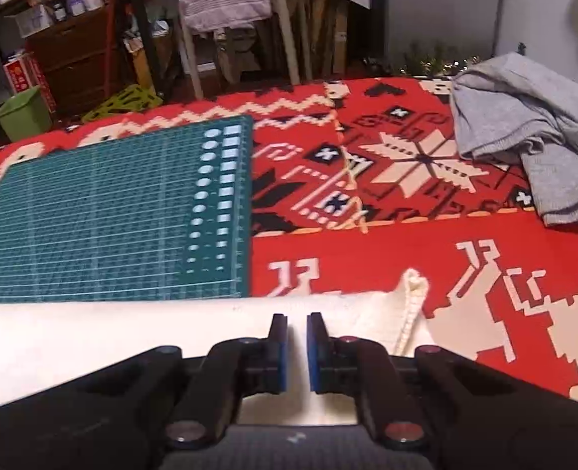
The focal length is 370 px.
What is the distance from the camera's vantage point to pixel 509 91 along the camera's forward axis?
0.269 m

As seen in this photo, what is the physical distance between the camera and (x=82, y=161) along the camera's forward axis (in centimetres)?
32.8

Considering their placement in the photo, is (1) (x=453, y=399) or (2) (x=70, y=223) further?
(2) (x=70, y=223)

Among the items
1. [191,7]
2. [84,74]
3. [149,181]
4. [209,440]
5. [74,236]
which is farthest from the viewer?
[84,74]

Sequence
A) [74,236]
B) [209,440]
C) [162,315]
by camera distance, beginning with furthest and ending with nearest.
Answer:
[74,236]
[162,315]
[209,440]

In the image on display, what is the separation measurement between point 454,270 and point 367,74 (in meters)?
1.439

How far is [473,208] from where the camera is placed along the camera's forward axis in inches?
9.19

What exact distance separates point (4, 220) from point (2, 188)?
0.236ft

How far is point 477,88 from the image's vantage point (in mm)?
297

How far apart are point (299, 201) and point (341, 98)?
0.155m

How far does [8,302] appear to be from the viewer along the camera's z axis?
0.705 feet

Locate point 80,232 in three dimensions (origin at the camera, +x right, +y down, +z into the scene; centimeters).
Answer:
(-16.2, -0.2, 25.8)

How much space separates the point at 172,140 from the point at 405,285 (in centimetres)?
25.9

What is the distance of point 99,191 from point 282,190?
16.1cm

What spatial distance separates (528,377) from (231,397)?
0.527ft

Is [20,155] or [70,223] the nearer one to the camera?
[70,223]

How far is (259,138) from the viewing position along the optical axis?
317 millimetres

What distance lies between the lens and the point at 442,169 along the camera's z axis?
0.263 metres

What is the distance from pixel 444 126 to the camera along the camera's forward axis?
0.997ft

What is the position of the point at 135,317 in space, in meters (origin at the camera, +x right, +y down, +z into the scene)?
(-0.081, 0.043, 0.182)

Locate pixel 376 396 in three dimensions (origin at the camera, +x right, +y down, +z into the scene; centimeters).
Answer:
(1.7, 3.2, 6.8)

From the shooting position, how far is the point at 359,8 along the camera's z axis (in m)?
1.333
